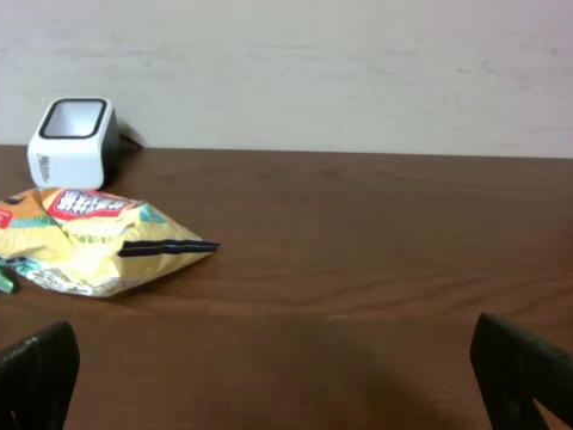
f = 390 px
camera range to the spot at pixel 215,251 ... 39.1 centimeters
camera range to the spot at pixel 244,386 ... 26.6 centimeters
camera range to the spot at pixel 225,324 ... 31.3 centimeters
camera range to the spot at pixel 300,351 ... 29.4 centimeters
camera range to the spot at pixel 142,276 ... 32.3 centimeters
